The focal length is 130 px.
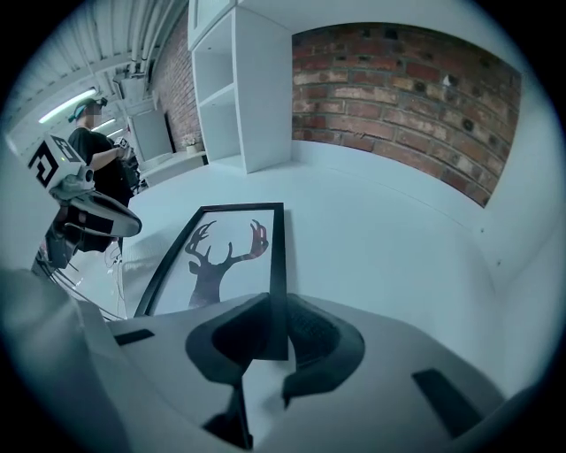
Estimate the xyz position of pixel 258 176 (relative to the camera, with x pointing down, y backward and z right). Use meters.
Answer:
(-0.150, -0.366, -0.061)

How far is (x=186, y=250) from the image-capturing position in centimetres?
15.2

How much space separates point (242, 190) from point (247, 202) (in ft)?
0.20

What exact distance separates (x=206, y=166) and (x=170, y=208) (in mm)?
333

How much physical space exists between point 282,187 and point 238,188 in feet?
0.35

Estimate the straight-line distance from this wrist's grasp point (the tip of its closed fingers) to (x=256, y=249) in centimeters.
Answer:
5.8

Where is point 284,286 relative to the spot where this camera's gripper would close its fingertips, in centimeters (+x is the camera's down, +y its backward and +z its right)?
(0.4, -2.1, 1.1)

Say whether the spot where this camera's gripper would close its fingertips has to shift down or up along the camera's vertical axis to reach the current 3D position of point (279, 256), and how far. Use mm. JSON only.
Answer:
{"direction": "up", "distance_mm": 22}

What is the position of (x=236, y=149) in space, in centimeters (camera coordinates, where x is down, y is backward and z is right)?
(-38.3, -57.5, -20.9)

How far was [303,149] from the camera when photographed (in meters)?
0.45

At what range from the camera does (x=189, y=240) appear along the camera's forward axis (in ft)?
0.54

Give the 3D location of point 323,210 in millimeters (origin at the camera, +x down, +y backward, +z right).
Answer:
(-34, -233, 78)

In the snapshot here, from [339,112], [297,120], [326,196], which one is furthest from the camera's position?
[297,120]

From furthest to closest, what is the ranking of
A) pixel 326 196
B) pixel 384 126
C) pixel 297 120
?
pixel 297 120
pixel 384 126
pixel 326 196

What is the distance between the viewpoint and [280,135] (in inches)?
16.05

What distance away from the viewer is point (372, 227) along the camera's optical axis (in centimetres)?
19.5

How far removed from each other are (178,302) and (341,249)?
208mm

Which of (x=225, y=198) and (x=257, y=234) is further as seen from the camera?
(x=225, y=198)

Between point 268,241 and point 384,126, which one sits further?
point 384,126

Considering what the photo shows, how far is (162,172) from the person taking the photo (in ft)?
2.51

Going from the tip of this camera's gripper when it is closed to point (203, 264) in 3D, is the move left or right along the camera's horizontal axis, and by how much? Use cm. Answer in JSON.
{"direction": "left", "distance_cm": 8.2}

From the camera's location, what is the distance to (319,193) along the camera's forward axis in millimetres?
282

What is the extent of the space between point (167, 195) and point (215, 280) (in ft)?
1.18

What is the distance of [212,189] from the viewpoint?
1.039 feet

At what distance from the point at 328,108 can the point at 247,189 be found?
17.32 inches

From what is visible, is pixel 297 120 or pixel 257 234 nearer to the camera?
pixel 257 234

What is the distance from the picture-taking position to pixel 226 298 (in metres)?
0.12
